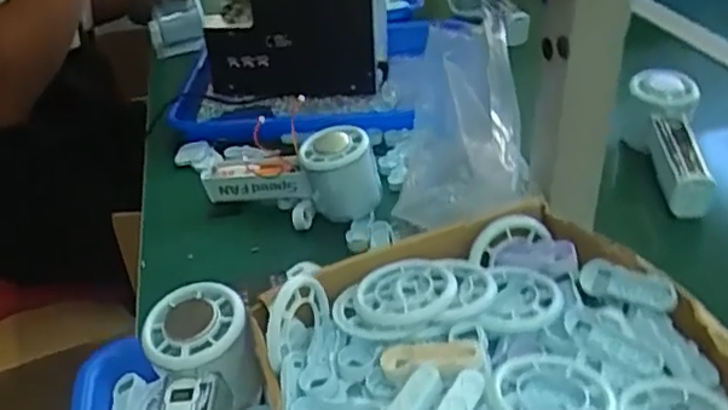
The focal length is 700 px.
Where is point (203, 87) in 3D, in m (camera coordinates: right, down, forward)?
(-0.189, -0.139, 0.832)

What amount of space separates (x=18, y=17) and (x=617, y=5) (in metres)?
0.592

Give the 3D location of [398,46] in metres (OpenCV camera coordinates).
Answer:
(0.041, -0.190, 0.846)

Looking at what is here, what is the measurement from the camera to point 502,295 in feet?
1.309

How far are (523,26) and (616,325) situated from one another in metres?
0.535

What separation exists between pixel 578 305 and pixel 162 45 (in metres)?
0.703

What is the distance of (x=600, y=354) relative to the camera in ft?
1.171

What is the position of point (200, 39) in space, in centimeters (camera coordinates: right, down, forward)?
(-20.9, -21.1, 89.7)

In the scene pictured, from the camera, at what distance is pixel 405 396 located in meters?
0.333

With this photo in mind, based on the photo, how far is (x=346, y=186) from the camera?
0.571 metres

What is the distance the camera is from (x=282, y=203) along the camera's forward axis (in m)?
0.595

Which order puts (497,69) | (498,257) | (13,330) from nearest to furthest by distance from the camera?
1. (498,257)
2. (497,69)
3. (13,330)

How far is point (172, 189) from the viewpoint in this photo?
65.4 cm

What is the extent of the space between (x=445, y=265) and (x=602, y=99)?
6.59 inches

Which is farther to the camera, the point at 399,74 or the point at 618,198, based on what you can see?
the point at 399,74

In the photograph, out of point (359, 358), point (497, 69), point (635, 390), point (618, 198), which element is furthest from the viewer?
point (618, 198)

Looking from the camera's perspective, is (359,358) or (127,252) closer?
(359,358)

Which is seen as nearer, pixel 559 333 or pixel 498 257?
pixel 559 333

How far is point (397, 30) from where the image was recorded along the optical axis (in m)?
0.839

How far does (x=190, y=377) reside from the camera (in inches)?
14.64

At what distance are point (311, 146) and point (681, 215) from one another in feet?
0.979

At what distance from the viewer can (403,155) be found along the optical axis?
64.3 centimetres

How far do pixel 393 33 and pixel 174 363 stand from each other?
1.850 ft
